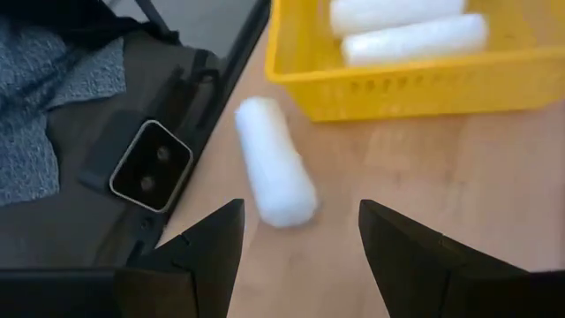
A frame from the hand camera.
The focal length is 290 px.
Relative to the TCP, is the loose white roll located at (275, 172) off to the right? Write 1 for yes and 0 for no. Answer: 0
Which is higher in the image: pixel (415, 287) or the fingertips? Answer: the fingertips
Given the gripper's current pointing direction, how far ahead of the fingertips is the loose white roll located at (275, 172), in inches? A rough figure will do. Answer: about 2 in
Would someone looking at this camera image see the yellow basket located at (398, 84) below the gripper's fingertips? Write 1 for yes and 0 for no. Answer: 0
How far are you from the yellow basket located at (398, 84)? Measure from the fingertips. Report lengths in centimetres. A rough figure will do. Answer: about 8 cm
